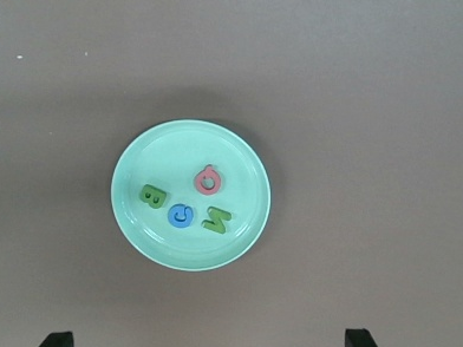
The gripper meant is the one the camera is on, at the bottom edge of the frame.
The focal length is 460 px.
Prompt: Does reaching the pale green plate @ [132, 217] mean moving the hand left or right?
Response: Left

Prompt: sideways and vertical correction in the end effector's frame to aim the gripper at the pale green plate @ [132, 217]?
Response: Left 12.4 cm, down 4.9 cm

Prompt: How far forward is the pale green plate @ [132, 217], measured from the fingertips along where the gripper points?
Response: 42.5 cm

